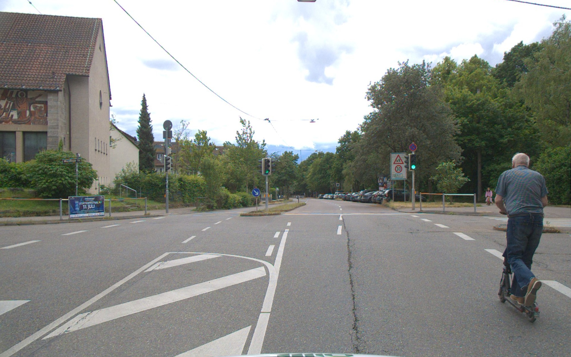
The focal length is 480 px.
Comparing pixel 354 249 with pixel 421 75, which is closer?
pixel 354 249

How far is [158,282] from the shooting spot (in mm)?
7238

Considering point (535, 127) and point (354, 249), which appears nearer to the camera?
point (354, 249)

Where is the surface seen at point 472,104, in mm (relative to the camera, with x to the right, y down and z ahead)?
(16203, -6049, 42741)

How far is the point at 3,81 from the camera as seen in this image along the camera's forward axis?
31.2m

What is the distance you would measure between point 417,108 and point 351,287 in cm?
3010

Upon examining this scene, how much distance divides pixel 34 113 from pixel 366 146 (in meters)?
23.6

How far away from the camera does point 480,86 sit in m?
52.1

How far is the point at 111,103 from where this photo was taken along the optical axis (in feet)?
151

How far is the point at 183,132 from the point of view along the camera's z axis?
220 ft

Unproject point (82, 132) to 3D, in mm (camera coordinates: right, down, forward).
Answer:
(-14660, -2917, 33964)

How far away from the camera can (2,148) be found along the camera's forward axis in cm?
3147

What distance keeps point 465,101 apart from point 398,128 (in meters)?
12.6

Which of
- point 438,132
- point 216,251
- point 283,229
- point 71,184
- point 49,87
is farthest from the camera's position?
point 438,132

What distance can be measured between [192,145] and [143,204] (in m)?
36.3

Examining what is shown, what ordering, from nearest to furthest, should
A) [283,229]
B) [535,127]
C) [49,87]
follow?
[283,229]
[49,87]
[535,127]

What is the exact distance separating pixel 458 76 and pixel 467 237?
53.6 m

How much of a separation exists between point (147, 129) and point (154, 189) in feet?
150

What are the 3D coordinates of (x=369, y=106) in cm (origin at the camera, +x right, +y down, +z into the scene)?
(646, -535, 3900)

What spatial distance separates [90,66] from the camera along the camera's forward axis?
34.2 metres

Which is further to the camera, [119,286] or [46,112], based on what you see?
[46,112]

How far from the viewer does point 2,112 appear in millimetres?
31324

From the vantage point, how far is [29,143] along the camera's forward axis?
105 feet
